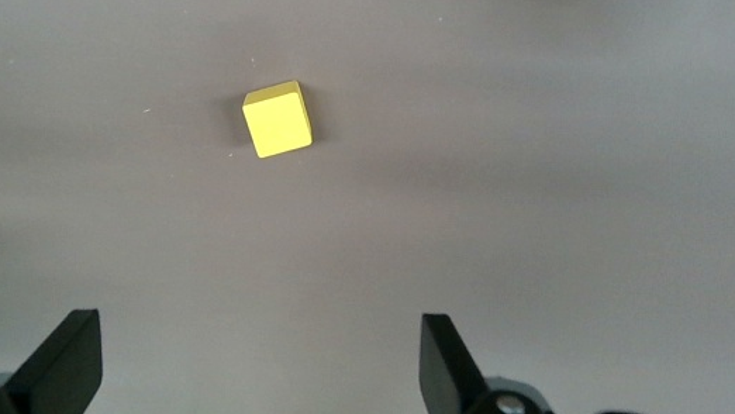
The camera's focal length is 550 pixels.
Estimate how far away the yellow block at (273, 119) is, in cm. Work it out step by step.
Actual size ≈ 5.2 cm
Opposite edges: (247, 127), (306, 111)
Apparent size = √((306 - 247)² + (127 - 111)²) = 61 px
Distance from the camera = focal length · actual size / apparent size = 550 · 5.2 / 61 = 46.9 cm
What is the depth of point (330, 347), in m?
0.604
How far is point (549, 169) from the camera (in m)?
0.539
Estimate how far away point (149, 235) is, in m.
0.559
